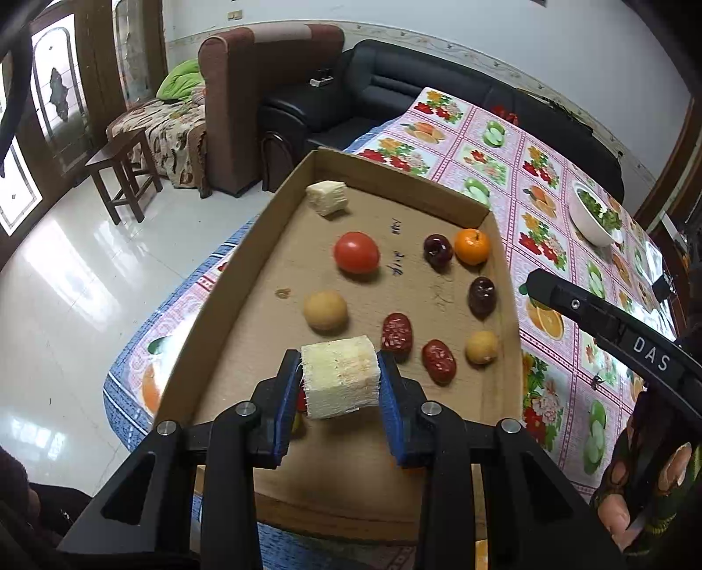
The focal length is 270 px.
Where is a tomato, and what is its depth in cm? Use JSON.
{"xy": [356, 252], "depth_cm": 19.5}
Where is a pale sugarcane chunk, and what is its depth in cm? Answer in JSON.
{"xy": [340, 377], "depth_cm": 10.4}
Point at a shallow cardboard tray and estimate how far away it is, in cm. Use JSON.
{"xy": [246, 281], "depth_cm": 18.9}
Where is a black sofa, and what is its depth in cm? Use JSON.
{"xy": [395, 88], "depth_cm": 117.4}
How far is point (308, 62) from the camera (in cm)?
110.3
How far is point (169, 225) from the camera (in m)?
1.279
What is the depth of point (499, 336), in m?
0.187
